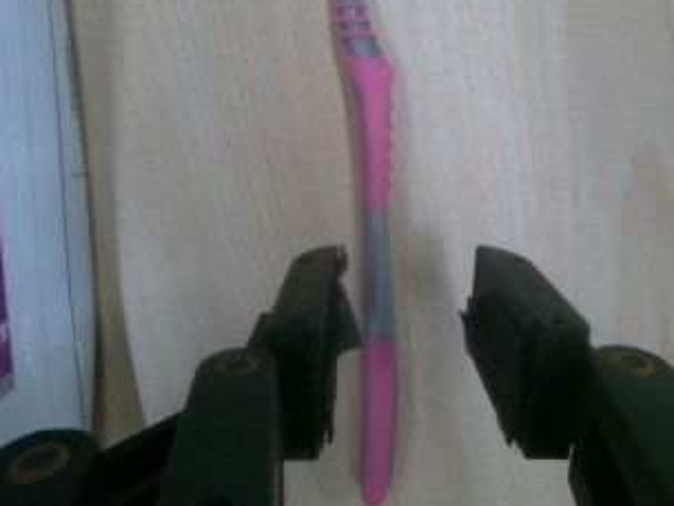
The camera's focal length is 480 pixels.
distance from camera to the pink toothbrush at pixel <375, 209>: 12.5 cm
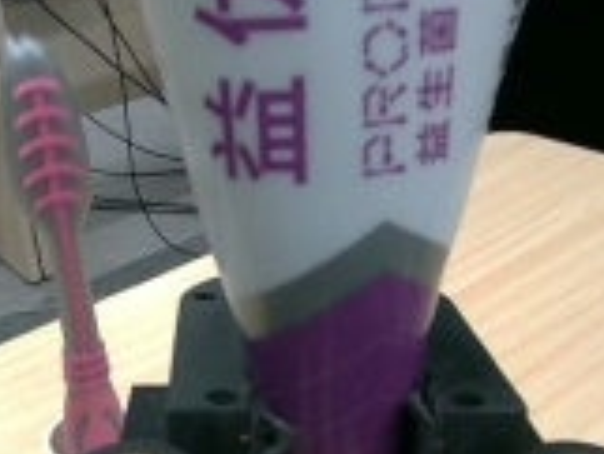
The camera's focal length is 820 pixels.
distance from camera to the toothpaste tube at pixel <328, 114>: 6.2 cm
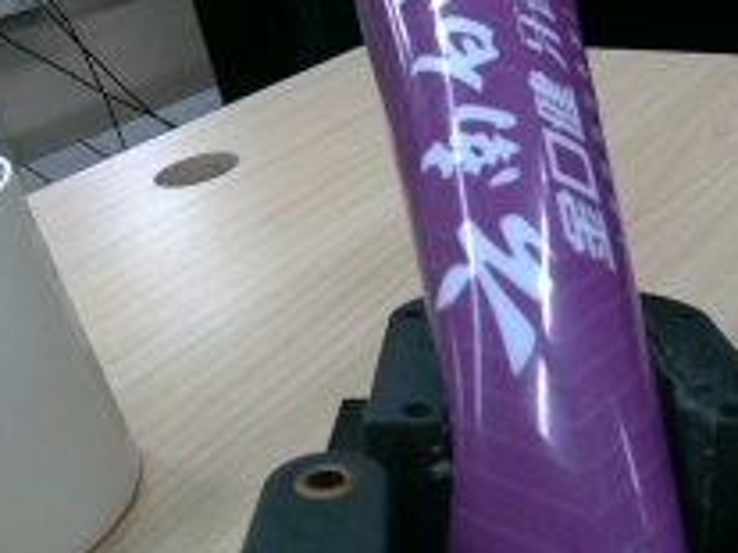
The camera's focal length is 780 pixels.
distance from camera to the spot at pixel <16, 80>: 158.3 cm
